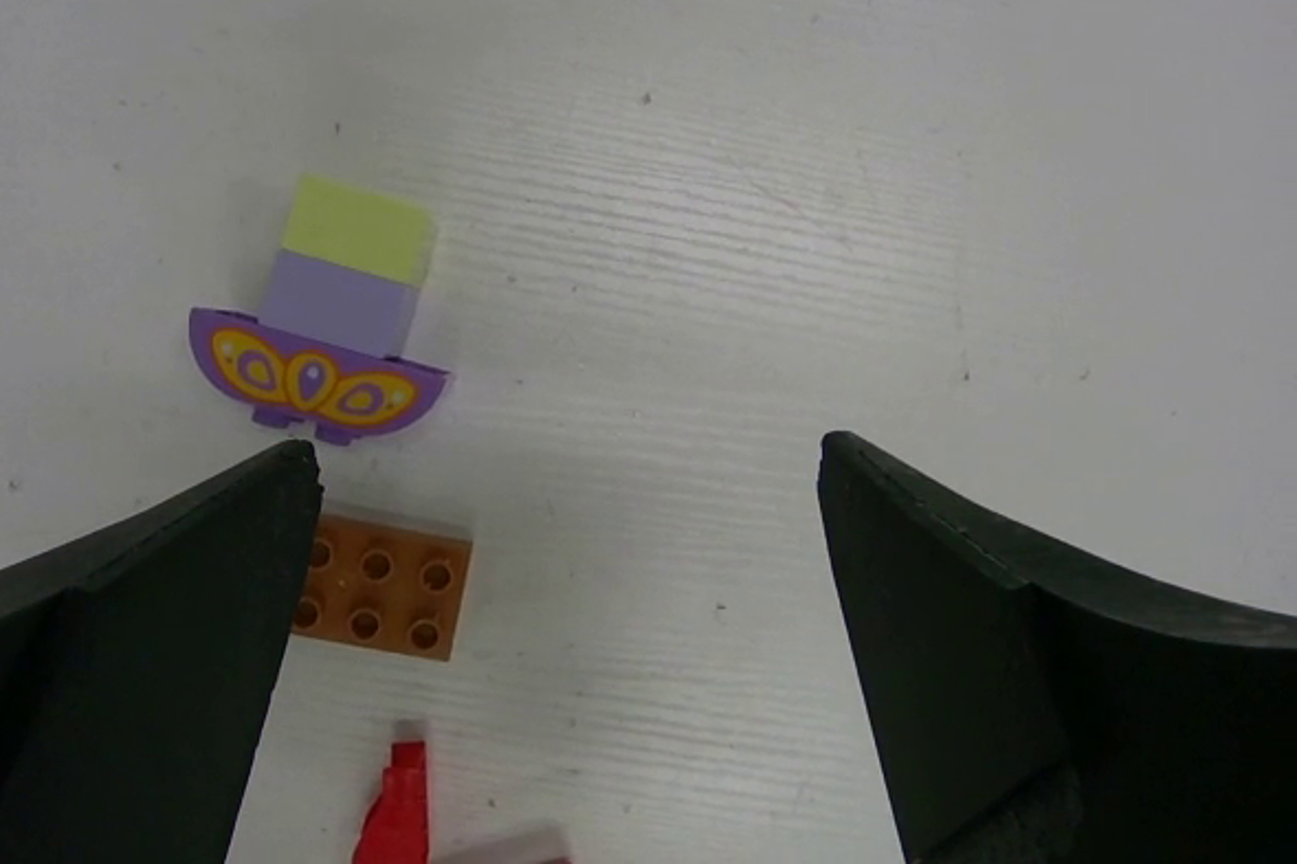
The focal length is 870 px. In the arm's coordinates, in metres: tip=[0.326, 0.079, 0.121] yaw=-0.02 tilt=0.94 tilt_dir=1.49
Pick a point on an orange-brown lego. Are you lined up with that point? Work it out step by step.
Orange-brown lego: pixel (385, 588)
Where the gripper would land if it went straight down: (552, 431)
Offset right in the image: about -0.045 m
Offset up in the image: about -0.041 m
Image right, in the arm's axes = (cos(yaw), sin(yaw)) = (cos(-0.02), sin(-0.02)) = (1.000, -0.020)
Image up, in the arm's axes = (-sin(yaw), cos(yaw)) = (0.020, 1.000)
Move = offset right * image right + offset up * image up = -0.045 * (1.000, -0.020) + (-0.041) * (0.020, 1.000) = (-0.046, -0.040) m
New position = tip + move = (0.326, 0.079) + (-0.046, -0.040) = (0.280, 0.039) m
Length of the move = sqrt((-0.046)^2 + (-0.040)^2) = 0.061 m
Lined up (within 0.02 m)? 0.061 >= 0.02, so no
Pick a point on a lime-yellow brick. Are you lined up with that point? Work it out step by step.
Lime-yellow brick: pixel (366, 231)
Where the gripper would land if it went straight down: (552, 431)
Offset right in the image: about -0.046 m
Offset up in the image: about 0.050 m
Image right, in the arm's axes = (cos(yaw), sin(yaw)) = (cos(-0.02), sin(-0.02)) = (1.000, -0.020)
Image up, in the arm's axes = (-sin(yaw), cos(yaw)) = (0.020, 1.000)
Move = offset right * image right + offset up * image up = -0.046 * (1.000, -0.020) + 0.050 * (0.020, 1.000) = (-0.045, 0.051) m
New position = tip + move = (0.326, 0.079) + (-0.045, 0.051) = (0.281, 0.130) m
Length of the move = sqrt((-0.045)^2 + 0.051^2) = 0.068 m
Lined up (within 0.02 m)? 0.068 >= 0.02, so no
